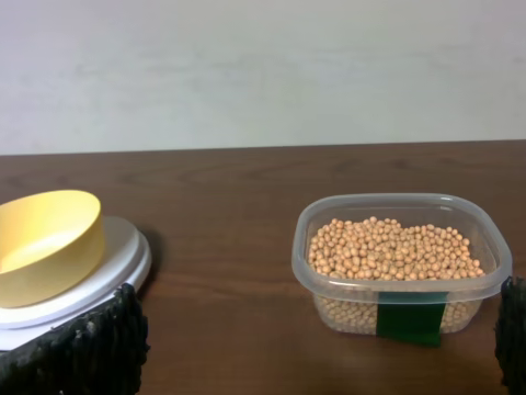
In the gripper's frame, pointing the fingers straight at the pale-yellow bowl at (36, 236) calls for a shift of 27 centimeters left and 10 centimeters down.
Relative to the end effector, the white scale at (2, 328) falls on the left.
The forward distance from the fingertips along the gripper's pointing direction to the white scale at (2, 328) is 13 centimeters.
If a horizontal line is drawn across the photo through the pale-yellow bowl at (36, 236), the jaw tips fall below it.
